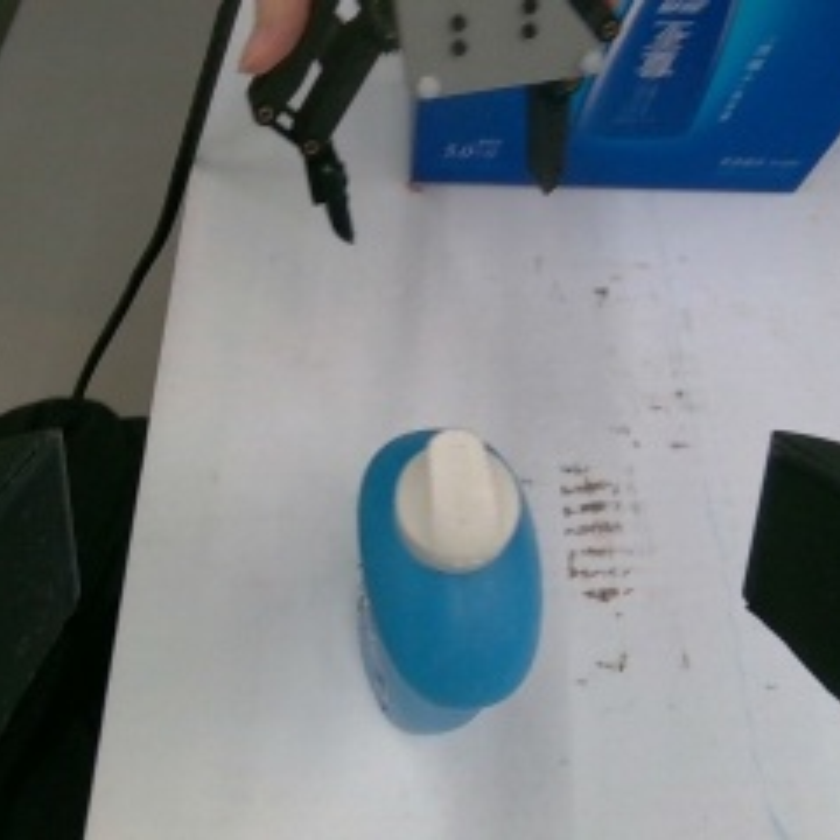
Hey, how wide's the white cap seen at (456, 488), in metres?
0.033 metres
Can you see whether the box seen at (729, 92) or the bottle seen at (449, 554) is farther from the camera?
The box
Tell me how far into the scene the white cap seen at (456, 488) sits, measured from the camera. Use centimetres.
19.4 centimetres
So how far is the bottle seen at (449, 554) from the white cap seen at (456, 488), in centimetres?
1.8 centimetres
